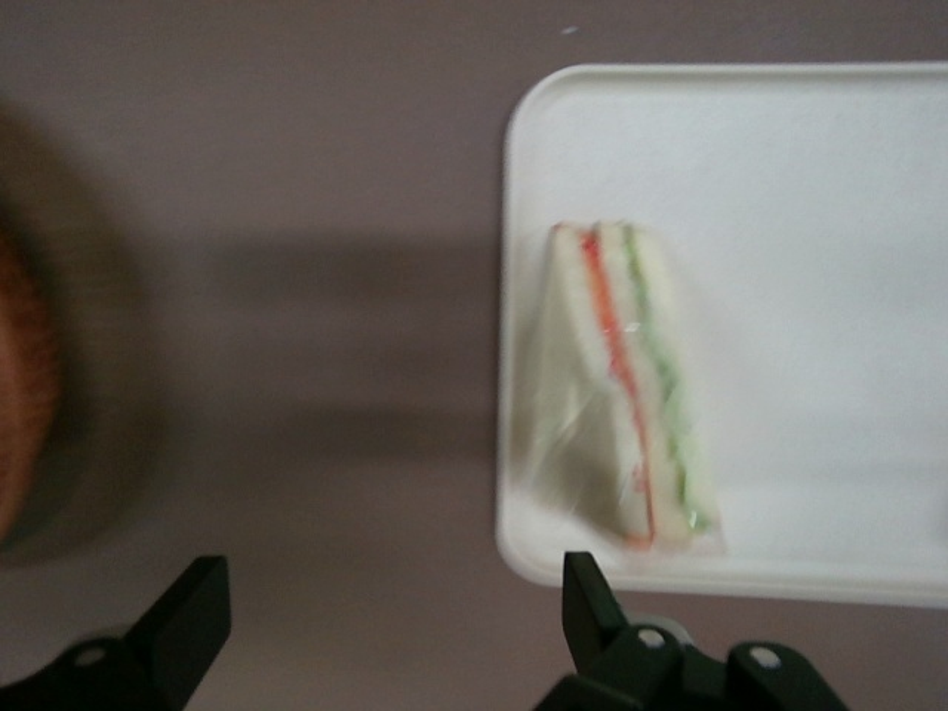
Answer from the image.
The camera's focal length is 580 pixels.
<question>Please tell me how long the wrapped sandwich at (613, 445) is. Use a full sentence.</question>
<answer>The overall length of the wrapped sandwich at (613, 445) works out to 162 millimeters.</answer>
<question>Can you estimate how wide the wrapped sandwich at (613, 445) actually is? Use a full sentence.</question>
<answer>The wrapped sandwich at (613, 445) has a width of 78 millimeters.</answer>
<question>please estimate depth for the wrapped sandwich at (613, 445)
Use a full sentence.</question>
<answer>The distance between the lens and the wrapped sandwich at (613, 445) is 289 millimeters.</answer>
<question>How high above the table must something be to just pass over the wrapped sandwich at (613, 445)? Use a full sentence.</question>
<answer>The top of the wrapped sandwich at (613, 445) is 36 millimeters above the table.</answer>
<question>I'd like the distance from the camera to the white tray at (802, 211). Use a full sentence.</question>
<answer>The white tray at (802, 211) sits 271 millimeters from the camera.</answer>
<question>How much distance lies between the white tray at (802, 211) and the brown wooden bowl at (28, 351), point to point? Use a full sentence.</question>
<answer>The distance separating the white tray at (802, 211) and the brown wooden bowl at (28, 351) is roughly 381 millimeters.</answer>
